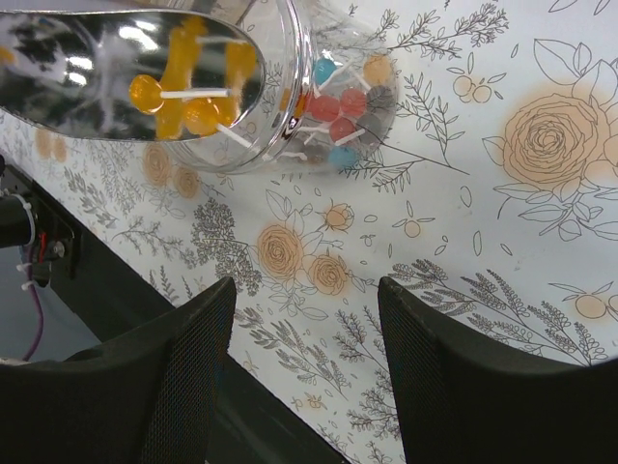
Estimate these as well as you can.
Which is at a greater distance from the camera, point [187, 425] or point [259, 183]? Point [259, 183], I'd say.
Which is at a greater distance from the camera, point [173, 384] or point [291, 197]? Point [291, 197], I'd say.
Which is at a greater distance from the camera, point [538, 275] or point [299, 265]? Point [299, 265], I'd say.
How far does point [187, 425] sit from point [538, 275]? Straight line: 6.6 inches.
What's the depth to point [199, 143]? Close to 6.3 inches.
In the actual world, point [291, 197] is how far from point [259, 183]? Somewhere around 1.1 inches.
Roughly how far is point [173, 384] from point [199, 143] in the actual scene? 4.2 inches or so.
